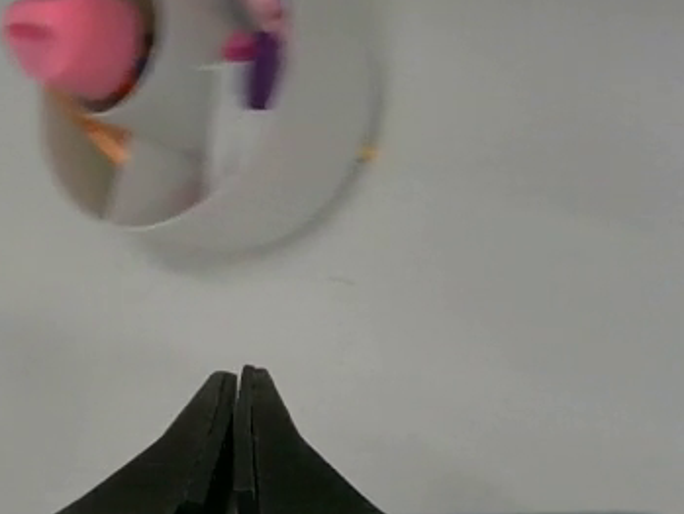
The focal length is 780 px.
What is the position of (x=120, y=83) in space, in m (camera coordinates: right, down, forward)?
(-0.088, -0.069, 0.303)

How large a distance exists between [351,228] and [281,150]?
8.3 centimetres

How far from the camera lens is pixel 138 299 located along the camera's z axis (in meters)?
0.447

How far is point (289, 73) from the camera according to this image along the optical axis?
0.290 meters

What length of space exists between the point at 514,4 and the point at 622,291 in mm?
136

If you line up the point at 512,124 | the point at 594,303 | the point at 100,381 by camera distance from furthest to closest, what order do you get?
the point at 100,381 → the point at 512,124 → the point at 594,303

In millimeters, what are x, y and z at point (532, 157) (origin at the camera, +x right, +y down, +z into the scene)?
(80, -42, 342)

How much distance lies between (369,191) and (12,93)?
0.300 meters

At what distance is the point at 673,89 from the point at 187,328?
0.862ft

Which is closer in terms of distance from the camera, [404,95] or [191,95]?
[191,95]

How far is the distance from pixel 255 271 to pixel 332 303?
50 millimetres

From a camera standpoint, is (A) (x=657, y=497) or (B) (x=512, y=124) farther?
(B) (x=512, y=124)

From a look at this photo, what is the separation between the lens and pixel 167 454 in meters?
0.098

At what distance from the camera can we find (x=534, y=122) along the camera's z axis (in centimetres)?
34.4

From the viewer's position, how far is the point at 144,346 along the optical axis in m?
0.439

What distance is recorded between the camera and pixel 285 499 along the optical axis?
83 mm

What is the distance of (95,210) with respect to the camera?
1.125 feet

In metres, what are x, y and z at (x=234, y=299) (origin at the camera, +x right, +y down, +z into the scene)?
(-0.058, 0.023, 0.411)

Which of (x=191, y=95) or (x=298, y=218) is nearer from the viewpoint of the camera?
(x=191, y=95)

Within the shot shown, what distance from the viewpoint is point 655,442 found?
0.303 m

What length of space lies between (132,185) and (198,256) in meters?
0.092

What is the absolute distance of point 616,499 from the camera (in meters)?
0.307

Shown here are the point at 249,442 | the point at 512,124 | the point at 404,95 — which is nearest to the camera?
the point at 249,442
